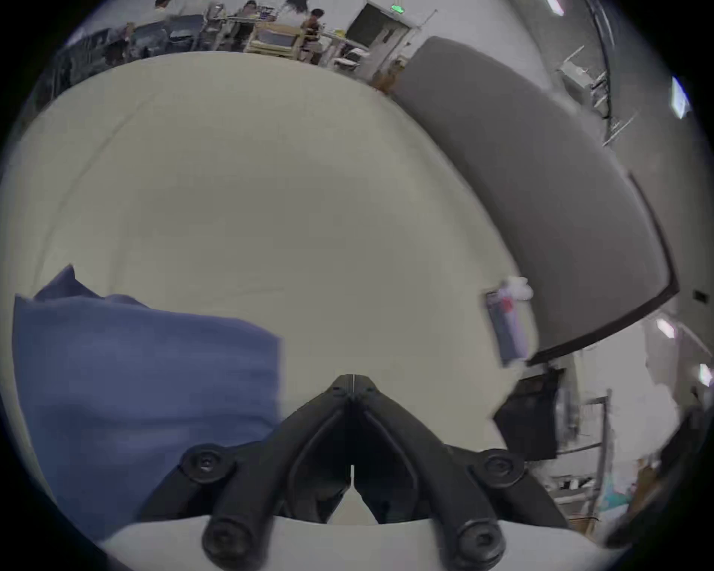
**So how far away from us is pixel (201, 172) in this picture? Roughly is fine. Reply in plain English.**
From the lens, pixel (201, 172) is about 18 cm away.

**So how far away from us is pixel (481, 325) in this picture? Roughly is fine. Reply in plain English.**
From the lens, pixel (481, 325) is about 32 cm away.

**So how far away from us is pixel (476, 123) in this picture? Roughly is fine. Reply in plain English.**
From the lens, pixel (476, 123) is about 55 cm away.

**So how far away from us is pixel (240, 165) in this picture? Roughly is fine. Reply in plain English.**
From the lens, pixel (240, 165) is about 20 cm away.

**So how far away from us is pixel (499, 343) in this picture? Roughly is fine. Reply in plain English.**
From the lens, pixel (499, 343) is about 33 cm away.

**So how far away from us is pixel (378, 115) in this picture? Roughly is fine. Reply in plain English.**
From the lens, pixel (378, 115) is about 54 cm away.

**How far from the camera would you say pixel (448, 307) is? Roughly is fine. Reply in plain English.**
Pixel (448, 307) is at a depth of 28 cm.

